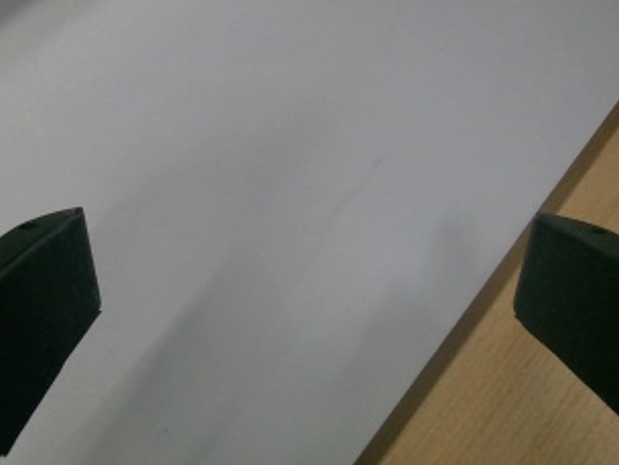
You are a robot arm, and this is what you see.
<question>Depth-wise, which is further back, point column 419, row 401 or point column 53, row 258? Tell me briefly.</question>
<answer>point column 419, row 401</answer>
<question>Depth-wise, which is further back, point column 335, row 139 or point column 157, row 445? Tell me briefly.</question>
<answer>point column 335, row 139</answer>
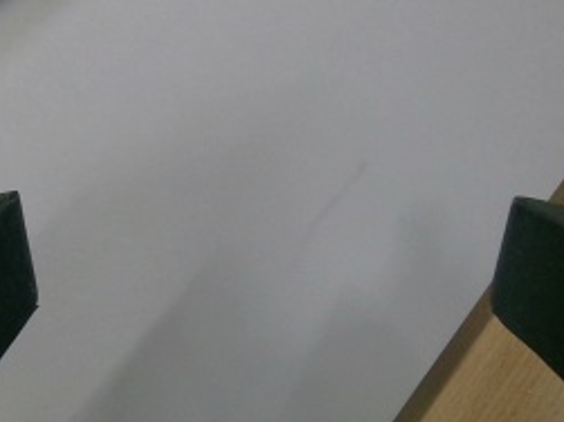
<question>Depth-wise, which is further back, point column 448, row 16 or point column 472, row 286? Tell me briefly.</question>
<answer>point column 448, row 16</answer>
